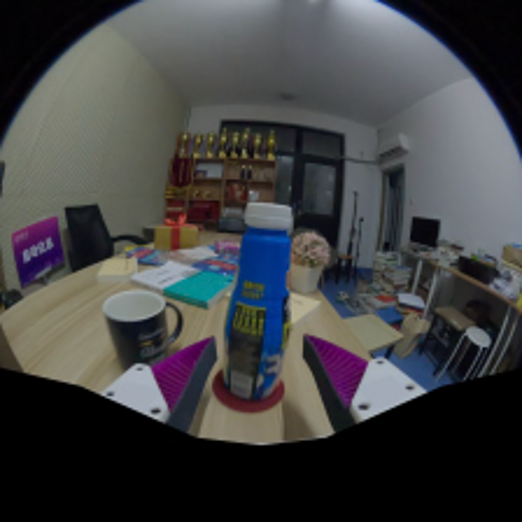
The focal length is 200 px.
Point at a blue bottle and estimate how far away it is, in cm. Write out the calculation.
Position in the image: (259, 299)
Endpoints: (232, 300), (288, 303)
Size in the image = √((288 - 232)² + (303 - 300)²) = 56 px
Physical size ≈ 3.7 cm
Distance from the camera = focal length × physical size / size in the image = 200 × 3.7 / 56 = 13.2 cm
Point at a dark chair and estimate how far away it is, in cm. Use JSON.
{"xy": [89, 236], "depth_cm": 110.9}
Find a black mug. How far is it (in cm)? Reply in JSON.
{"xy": [140, 325], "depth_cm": 16.3}
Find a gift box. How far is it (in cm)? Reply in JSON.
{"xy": [173, 229], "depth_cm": 81.7}
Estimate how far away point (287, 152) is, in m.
3.470
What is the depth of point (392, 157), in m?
2.867
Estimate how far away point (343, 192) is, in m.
3.623
